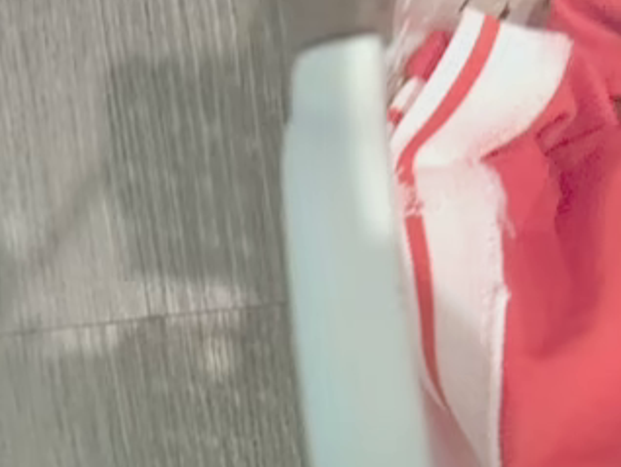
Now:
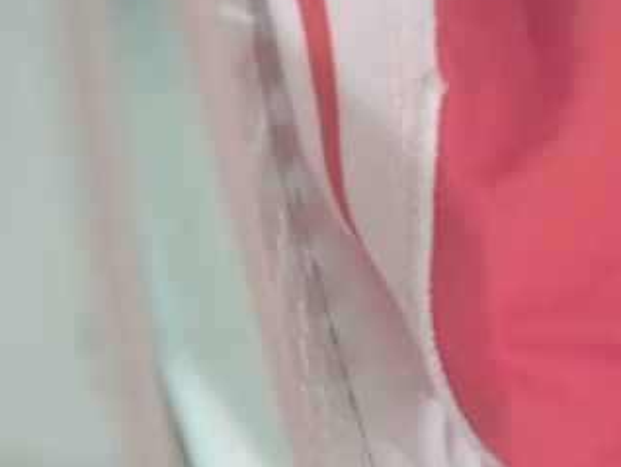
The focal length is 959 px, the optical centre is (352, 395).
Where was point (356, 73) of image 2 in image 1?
moved
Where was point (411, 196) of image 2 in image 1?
moved
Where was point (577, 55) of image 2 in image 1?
moved
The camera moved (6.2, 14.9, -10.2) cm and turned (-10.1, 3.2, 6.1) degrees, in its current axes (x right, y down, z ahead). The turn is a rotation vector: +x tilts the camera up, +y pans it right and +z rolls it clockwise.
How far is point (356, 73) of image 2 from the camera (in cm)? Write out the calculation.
Match in image 1: it moved, so can't triangulate
Depth ≈ 10.4 cm
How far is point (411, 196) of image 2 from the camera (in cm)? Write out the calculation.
Match in image 1: it moved, so can't triangulate
Depth ≈ 10.7 cm
